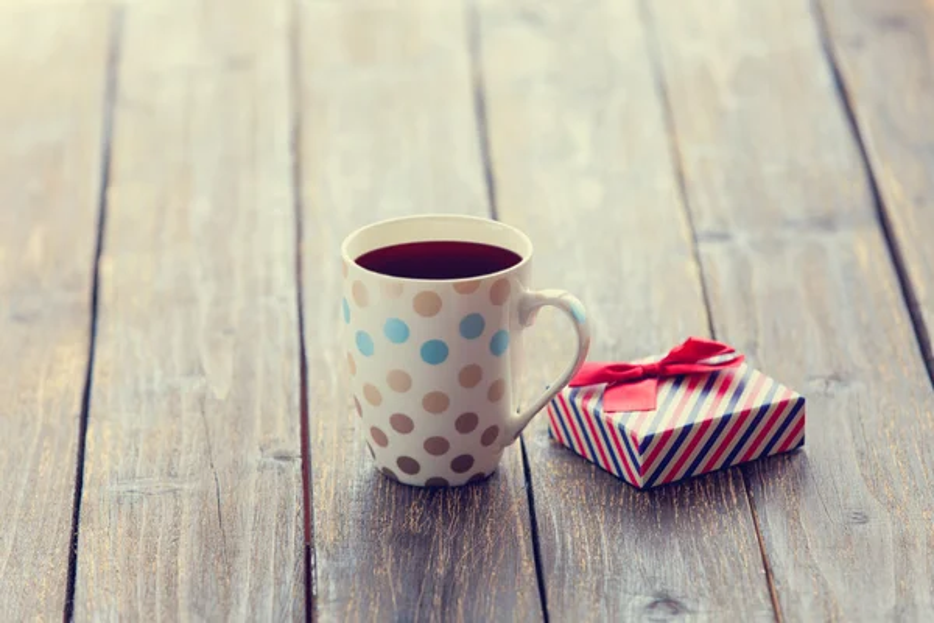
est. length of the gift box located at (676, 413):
4.6 inches
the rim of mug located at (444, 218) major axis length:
3.4 inches
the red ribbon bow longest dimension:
3.1 inches
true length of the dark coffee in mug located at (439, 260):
3.0 inches
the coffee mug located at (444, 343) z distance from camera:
38.1 inches
